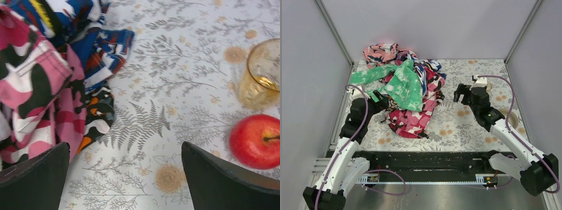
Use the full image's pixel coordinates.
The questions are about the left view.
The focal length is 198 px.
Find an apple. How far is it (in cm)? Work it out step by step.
Position in the image: (258, 141)
Edges: (257, 114), (257, 169)
Size in pixels = 169 − 114 = 55 px
True size ≈ 7.4 cm
Depth = focal length × true size / size in pixels = 198 × 7.4 / 55 = 26.6 cm
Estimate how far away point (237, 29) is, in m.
0.39
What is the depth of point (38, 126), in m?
0.29
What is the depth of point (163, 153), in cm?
34.4
